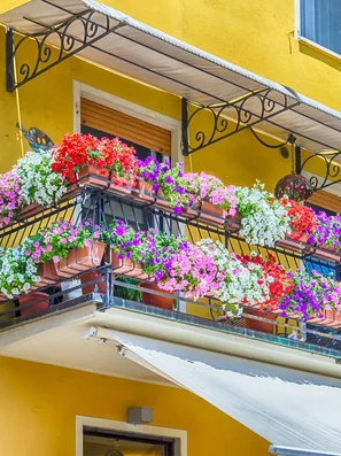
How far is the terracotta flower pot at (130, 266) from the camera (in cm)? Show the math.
Edge pixels: (110, 258), (147, 278)
True span ≈ 30.7 cm
Span in the image = √((147 - 110)² + (278 - 258)²) = 42 px
Focal length ≈ 1480 px
Depth = focal length · true span / span in the image = 1480 · 30.7 / 42 = 1081.8 cm
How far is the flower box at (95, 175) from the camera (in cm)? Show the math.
Edge pixels: (76, 175), (110, 180)
True span ≈ 24.5 cm
Span in the image = √((110 - 76)² + (180 - 175)²) = 34 px
Depth = focal length · true span / span in the image = 1480 · 24.5 / 34 = 1066.5 cm
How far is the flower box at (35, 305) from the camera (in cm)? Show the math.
Edge pixels: (19, 306), (49, 298)
True span ≈ 23.6 cm
Span in the image = √((49 - 19)² + (306 - 298)²) = 31 px
Depth = focal length · true span / span in the image = 1480 · 23.6 / 31 = 1126.7 cm
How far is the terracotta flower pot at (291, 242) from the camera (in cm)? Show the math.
Edge pixels: (277, 241), (307, 250)
True span ≈ 26.9 cm
Span in the image = √((307 - 277)² + (250 - 241)²) = 31 px
Depth = focal length · true span / span in the image = 1480 · 26.9 / 31 = 1284.3 cm
